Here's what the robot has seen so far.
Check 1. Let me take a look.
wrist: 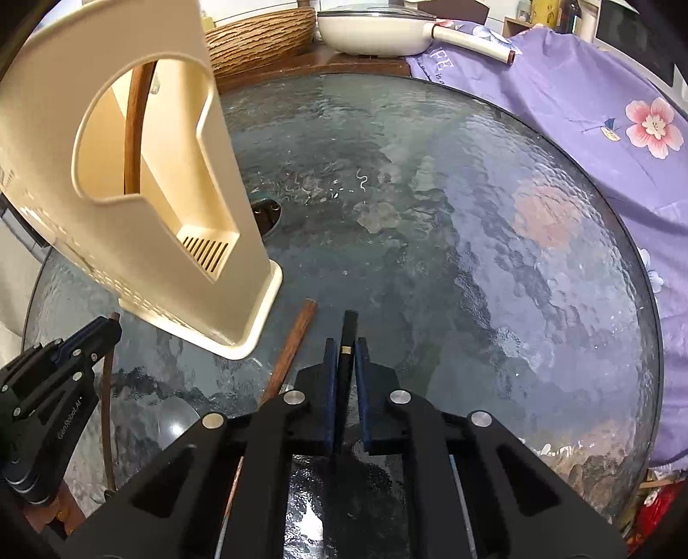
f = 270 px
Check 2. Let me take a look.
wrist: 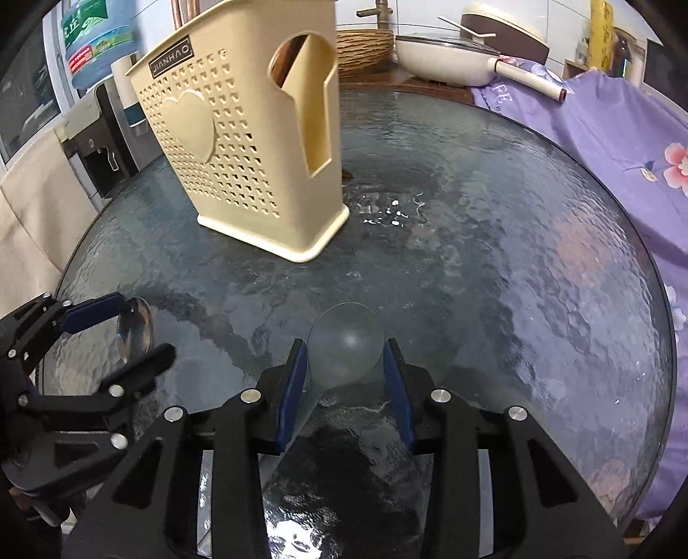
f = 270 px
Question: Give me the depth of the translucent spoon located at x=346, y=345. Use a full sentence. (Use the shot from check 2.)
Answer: The depth at the translucent spoon located at x=346, y=345 is 13.3 cm.

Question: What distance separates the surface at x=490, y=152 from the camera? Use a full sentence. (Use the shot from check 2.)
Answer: The surface at x=490, y=152 lies at roughly 26.3 cm from the camera.

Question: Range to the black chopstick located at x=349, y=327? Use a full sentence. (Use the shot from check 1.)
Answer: From the lens, the black chopstick located at x=349, y=327 is about 12.4 cm away.

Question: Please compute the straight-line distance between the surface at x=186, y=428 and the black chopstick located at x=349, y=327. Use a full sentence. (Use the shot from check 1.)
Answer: Measured in 3D, the distance from the surface at x=186, y=428 to the black chopstick located at x=349, y=327 is 10.7 cm.

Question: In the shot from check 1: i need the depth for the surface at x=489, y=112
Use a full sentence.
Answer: The distance from the camera to the surface at x=489, y=112 is 27.9 cm.

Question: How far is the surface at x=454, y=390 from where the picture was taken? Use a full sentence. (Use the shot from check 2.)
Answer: Seen from the camera, the surface at x=454, y=390 lies at a depth of 11.7 cm.

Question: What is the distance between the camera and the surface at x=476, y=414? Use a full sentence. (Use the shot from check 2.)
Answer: The surface at x=476, y=414 appears at a camera distance of 6.7 cm.

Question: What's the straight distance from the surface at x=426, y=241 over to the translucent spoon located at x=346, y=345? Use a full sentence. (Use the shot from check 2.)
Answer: The segment joining the surface at x=426, y=241 and the translucent spoon located at x=346, y=345 has a length of 9.4 cm.

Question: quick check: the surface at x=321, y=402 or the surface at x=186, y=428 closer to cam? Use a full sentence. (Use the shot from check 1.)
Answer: For the surface at x=321, y=402 versus the surface at x=186, y=428, closer to the camera is the surface at x=321, y=402.

